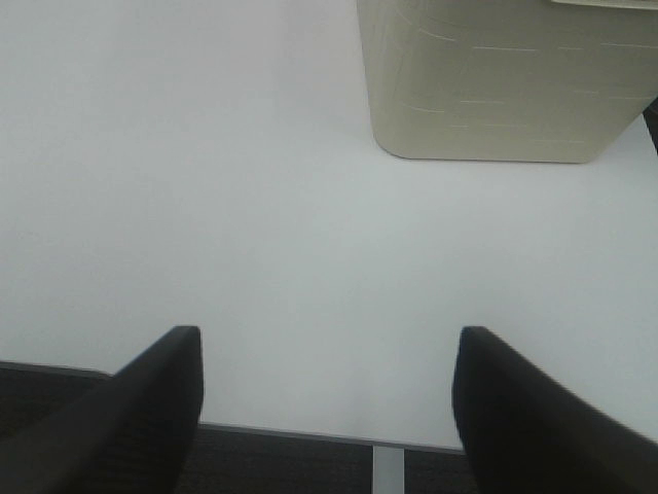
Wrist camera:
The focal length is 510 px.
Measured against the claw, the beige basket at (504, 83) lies right.
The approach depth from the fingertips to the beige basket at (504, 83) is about 25.1 cm.
